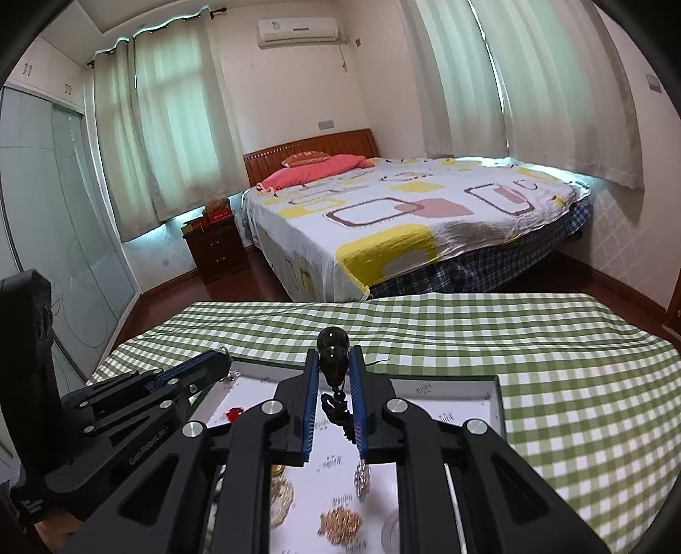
distance camera pixel column 177, row 201 about 6.3 feet
distance camera pixel column 294, row 144 about 7.3 feet
distance camera pixel column 117, row 338 about 4.6 feet
distance camera pixel column 406, row 138 about 6.7 feet
distance camera pixel column 386, row 141 about 7.6 feet
distance camera pixel column 206, row 85 about 5.2 feet
